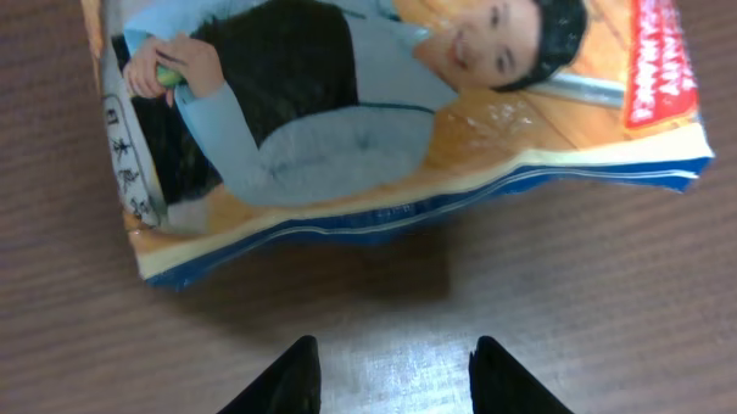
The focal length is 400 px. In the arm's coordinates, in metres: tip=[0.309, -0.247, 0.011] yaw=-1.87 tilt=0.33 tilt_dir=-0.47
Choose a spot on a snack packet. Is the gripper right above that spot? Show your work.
Snack packet: at (325, 119)
Going straight down, the gripper lands at: (385, 328)
Offset right in the image: about -0.011 m
Offset up in the image: about 0.053 m
Image right, in the arm's axes = (cos(yaw), sin(yaw)) = (cos(-1.87), sin(-1.87)) = (-0.295, -0.956)
Image up, in the arm's axes = (-sin(yaw), cos(yaw)) = (0.956, -0.295)
Move = offset right * image right + offset up * image up = -0.011 * (-0.295, -0.956) + 0.053 * (0.956, -0.295) = (0.054, -0.005) m
Goal = tip + move = (0.309, -0.247) + (0.054, -0.005) = (0.363, -0.252) m
Length of the move = sqrt(0.054^2 + (-0.005)^2) = 0.054 m
Lined up (within 0.02 m)? 0.054 >= 0.02, so no
